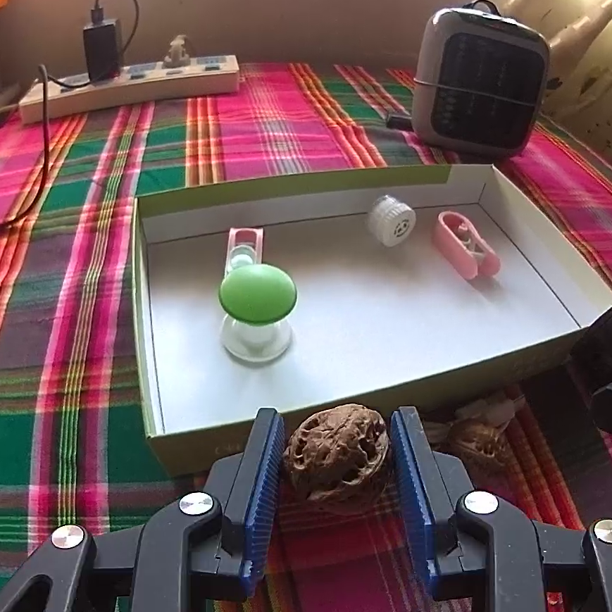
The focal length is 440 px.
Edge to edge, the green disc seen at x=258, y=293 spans 3.2 cm.
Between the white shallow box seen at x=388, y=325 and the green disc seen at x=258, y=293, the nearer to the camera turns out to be the green disc.
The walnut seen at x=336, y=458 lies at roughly 10.0 cm from the camera.
